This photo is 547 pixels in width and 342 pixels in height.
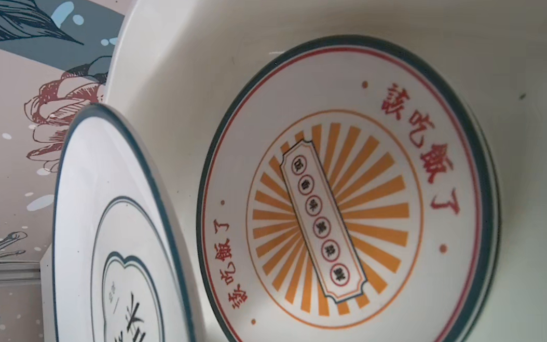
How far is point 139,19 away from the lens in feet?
0.708

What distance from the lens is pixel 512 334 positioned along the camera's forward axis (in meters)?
0.149

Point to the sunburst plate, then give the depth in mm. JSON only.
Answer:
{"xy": [349, 215], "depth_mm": 196}

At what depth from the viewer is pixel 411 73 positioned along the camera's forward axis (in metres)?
0.176

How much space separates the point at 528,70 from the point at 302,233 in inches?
4.68

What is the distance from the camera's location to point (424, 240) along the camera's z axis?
0.170 meters

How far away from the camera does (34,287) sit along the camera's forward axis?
2.267 feet

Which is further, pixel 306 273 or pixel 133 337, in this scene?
pixel 306 273

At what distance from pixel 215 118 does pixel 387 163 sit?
140 mm

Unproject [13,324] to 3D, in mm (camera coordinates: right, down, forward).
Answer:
(-552, 304, 628)

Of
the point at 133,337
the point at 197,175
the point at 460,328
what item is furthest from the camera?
the point at 197,175

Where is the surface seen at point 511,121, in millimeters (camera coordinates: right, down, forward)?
(90, -16, 160)

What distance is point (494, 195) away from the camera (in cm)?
15.6

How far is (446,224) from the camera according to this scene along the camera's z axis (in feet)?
0.542

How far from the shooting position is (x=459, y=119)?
0.537ft

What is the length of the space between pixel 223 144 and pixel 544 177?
0.593 ft

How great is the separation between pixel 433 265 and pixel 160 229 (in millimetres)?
124

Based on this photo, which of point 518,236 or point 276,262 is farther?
point 276,262
